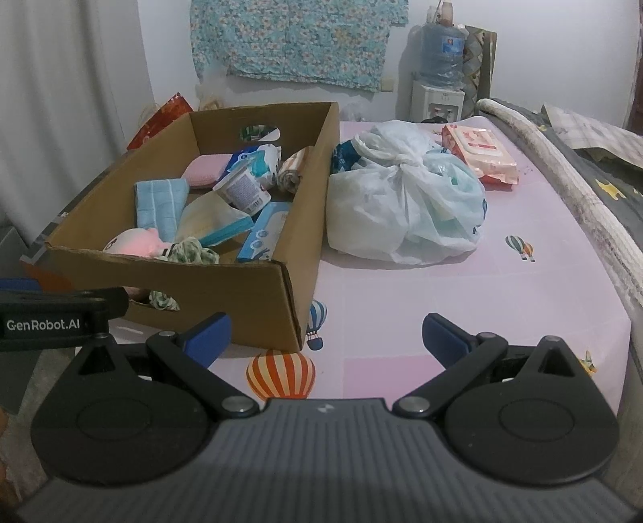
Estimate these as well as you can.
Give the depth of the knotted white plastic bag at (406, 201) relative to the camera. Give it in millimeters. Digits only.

335

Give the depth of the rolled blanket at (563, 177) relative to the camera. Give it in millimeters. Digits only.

437

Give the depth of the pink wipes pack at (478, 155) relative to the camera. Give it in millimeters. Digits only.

472

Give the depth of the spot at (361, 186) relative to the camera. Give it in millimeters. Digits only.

338

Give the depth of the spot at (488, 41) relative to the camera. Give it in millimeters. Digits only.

1208

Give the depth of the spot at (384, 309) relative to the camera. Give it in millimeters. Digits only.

308

